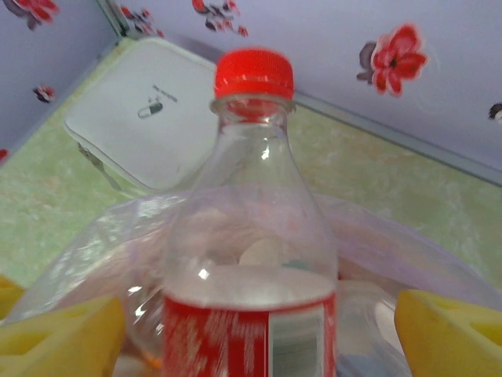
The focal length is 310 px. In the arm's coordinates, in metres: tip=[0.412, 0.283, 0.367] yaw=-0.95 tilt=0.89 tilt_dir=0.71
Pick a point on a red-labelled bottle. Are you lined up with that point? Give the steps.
Red-labelled bottle: at (252, 267)
Spot straight below the gripper: (258, 308)
Error right in the image ≈ -0.002 m
Error up in the image ≈ 0.011 m
Image right, in the arm's axes = (cos(yaw), sin(yaw)) = (cos(-0.95), sin(-0.95)) = (0.582, -0.813)
Image up, in the arm's axes = (-sin(yaw), cos(yaw)) = (0.813, 0.582)
Move = error right × image right + error up × image up = -0.002 × (0.582, -0.813) + 0.011 × (0.813, 0.582) = (0.008, 0.008) m
New position = tip + move = (0.412, 0.283) + (0.008, 0.008) = (0.420, 0.291) m
Distance to move = √(0.008² + 0.008²) = 0.011 m
Lined up (within 0.02 m)? 0.011 < 0.02, so yes
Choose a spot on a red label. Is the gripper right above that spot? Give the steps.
Red label: at (212, 342)
Spot straight below the gripper: (258, 308)
Error right in the image ≈ -0.013 m
Error up in the image ≈ -0.009 m
Image right, in the arm's axes = (cos(yaw), sin(yaw)) = (cos(-0.95), sin(-0.95)) = (0.582, -0.813)
Image up, in the arm's axes = (-sin(yaw), cos(yaw)) = (0.813, 0.582)
Move = error right × image right + error up × image up = -0.013 × (0.582, -0.813) + (-0.009) × (0.813, 0.582) = (-0.015, 0.005) m
New position = tip + move = (0.412, 0.283) + (-0.015, 0.005) = (0.397, 0.288) m
Distance to move = √((-0.015)² + 0.005²) = 0.016 m
Lined up (within 0.02 m)? 0.016 < 0.02, so yes
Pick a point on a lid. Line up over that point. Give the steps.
Lid: at (145, 119)
Spot straight below the gripper: (258, 308)
Error right in the image ≈ -0.192 m
Error up in the image ≈ 0.290 m
Image right, in the arm's axes = (cos(yaw), sin(yaw)) = (cos(-0.95), sin(-0.95)) = (0.582, -0.813)
Image up, in the arm's axes = (-sin(yaw), cos(yaw)) = (0.813, 0.582)
Move = error right × image right + error up × image up = -0.192 × (0.582, -0.813) + 0.290 × (0.813, 0.582) = (0.124, 0.325) m
New position = tip + move = (0.412, 0.283) + (0.124, 0.325) = (0.536, 0.608) m
Distance to move = √(0.124² + 0.325²) = 0.348 m
Lined up to begin with (within 0.02 m)? 0.348 ≥ 0.02, so no
